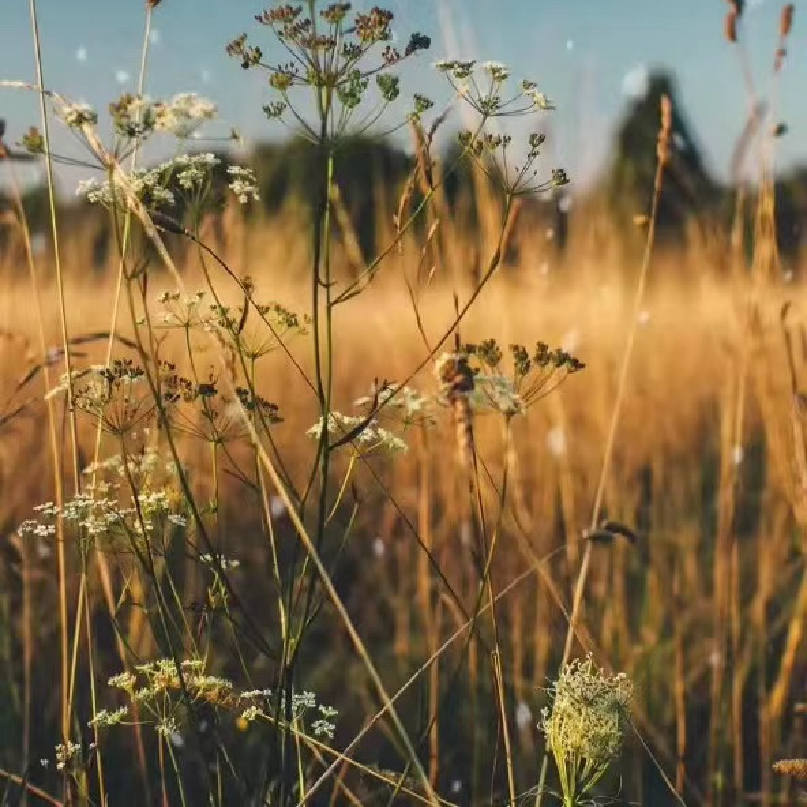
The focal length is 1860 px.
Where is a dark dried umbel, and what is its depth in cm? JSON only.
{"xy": [520, 375], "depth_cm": 72.5}
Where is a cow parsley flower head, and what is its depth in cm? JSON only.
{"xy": [586, 724], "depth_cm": 70.8}
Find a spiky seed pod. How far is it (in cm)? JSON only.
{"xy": [458, 398], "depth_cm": 64.3}
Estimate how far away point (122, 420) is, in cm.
72.4
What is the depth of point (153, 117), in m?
0.690
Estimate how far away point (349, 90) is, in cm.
66.8
